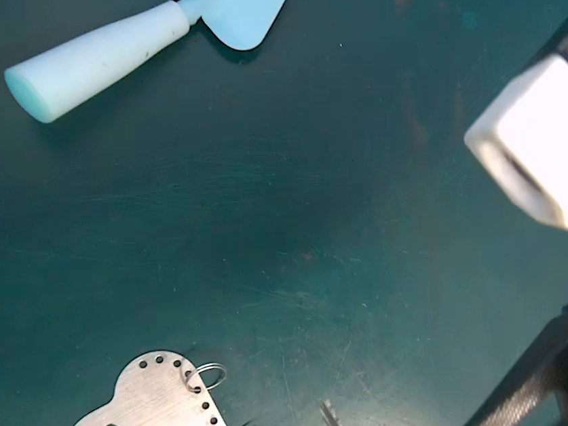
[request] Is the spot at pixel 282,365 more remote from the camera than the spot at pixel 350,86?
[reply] No.
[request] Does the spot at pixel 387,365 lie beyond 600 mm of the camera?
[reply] No.
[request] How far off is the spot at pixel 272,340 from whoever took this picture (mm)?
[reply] ~298 mm.
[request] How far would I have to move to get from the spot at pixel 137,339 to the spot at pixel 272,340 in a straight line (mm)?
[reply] ~75 mm.
